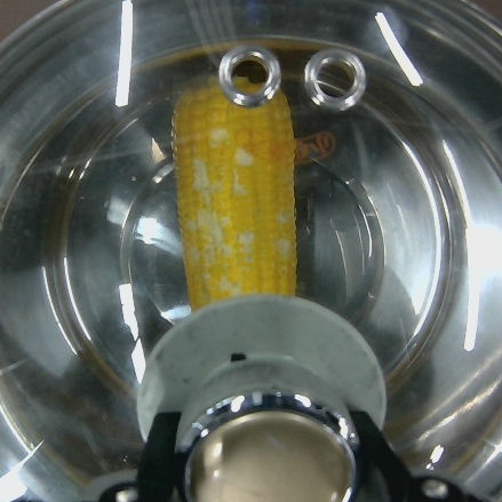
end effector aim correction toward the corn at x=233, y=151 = 0.7 cm left and 9.0 cm up
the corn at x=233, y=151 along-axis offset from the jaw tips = 5.1 cm
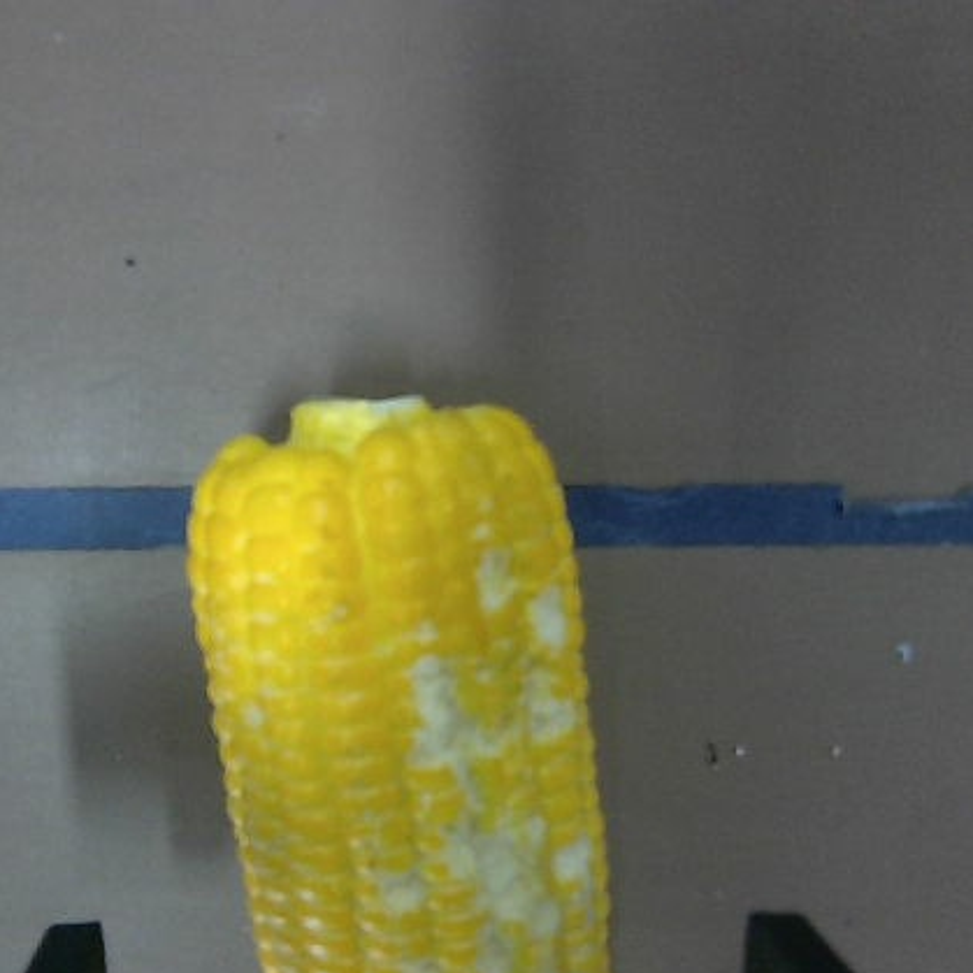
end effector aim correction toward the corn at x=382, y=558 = 0.7 cm left and 6.1 cm up
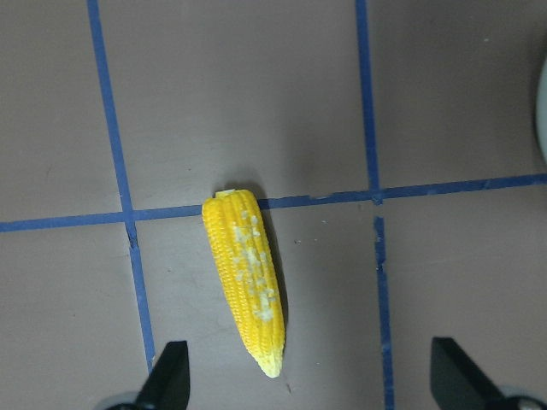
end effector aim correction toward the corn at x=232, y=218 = 5.0 cm left and 2.7 cm up
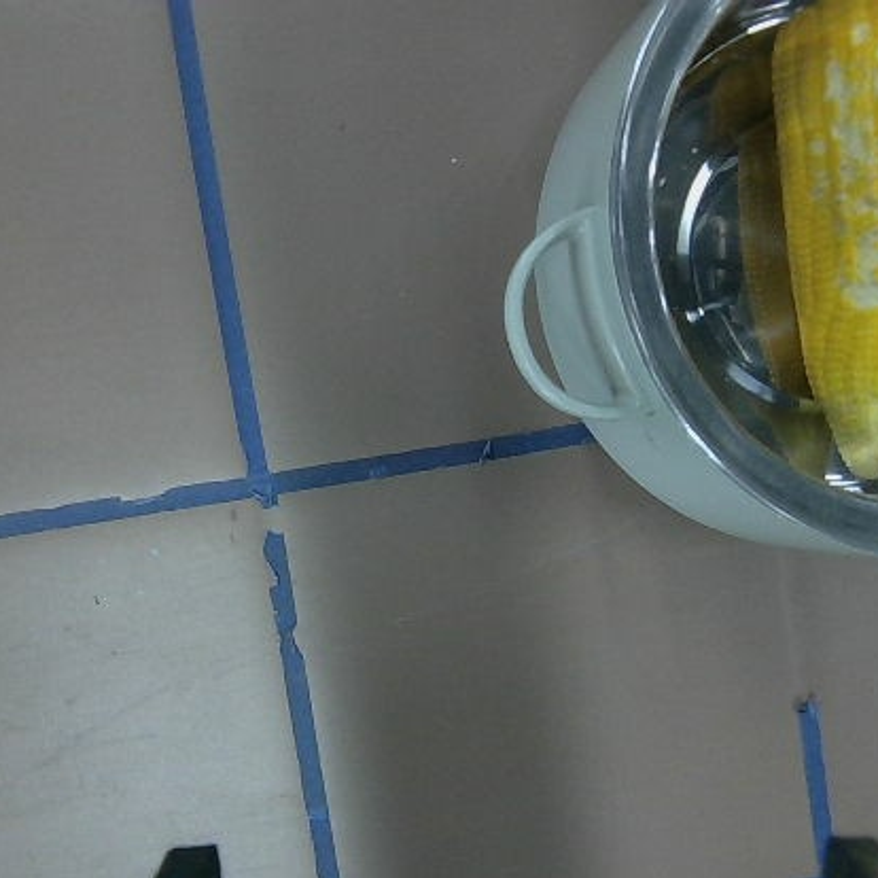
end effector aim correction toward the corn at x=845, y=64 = 13.4 cm right and 19.7 cm up
